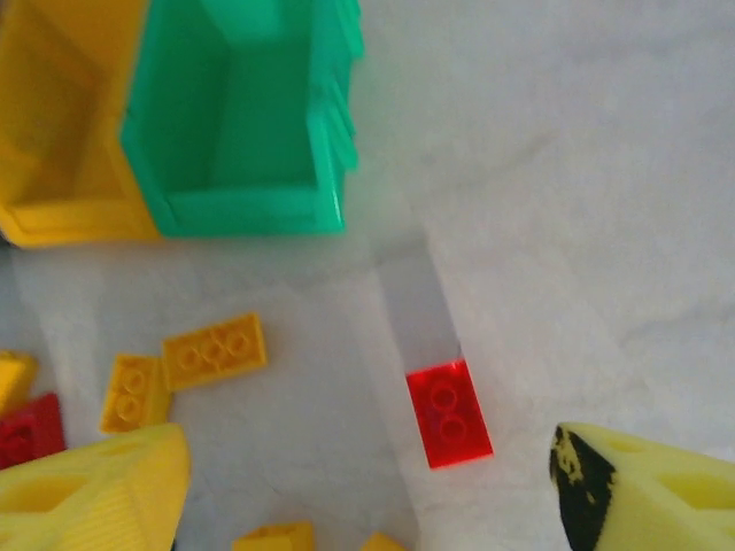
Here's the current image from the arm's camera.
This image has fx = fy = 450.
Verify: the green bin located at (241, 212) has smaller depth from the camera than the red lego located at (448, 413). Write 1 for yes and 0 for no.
0

